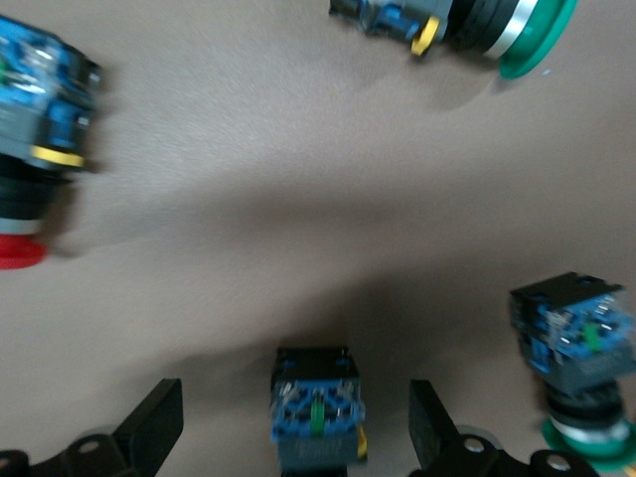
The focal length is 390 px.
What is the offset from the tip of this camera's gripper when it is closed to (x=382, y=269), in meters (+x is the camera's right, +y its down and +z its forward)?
(0.037, -0.050, 0.004)

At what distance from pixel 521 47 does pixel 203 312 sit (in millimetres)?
156

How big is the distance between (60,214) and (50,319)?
0.044 metres

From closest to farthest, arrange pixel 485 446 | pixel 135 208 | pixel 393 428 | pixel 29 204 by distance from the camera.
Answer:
pixel 485 446
pixel 29 204
pixel 135 208
pixel 393 428

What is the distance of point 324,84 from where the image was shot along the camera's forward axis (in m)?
0.149

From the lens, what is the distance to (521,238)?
0.565ft

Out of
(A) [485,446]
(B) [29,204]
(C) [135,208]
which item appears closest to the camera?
(A) [485,446]

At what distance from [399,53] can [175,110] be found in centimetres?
8.9

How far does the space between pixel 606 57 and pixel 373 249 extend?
12.6cm

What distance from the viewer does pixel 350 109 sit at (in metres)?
0.152

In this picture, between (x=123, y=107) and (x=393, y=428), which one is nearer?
(x=123, y=107)

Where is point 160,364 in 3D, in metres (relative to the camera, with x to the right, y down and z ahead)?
(-0.069, 0.052, 0.166)

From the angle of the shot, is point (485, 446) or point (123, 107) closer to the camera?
point (485, 446)

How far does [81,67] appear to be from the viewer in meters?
0.126

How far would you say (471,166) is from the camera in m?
0.163

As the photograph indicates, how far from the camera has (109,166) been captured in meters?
0.146

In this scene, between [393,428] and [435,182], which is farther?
[393,428]

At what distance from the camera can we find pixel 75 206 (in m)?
0.148

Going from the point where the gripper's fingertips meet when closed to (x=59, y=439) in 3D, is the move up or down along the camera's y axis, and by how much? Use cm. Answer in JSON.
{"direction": "down", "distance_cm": 2.4}

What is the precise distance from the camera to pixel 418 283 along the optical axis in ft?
0.562

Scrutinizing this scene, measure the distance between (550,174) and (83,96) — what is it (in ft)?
0.608

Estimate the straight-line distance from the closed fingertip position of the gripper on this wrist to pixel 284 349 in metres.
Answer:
0.017

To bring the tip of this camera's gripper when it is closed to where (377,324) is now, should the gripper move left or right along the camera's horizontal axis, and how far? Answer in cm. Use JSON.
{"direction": "right", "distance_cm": 3.6}

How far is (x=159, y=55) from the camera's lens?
140 mm

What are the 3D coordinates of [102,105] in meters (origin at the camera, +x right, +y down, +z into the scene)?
(-0.081, -0.051, 0.142)

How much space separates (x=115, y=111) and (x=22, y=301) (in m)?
0.085

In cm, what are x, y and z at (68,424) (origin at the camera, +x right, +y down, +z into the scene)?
(-11.0, 7.9, 16.6)
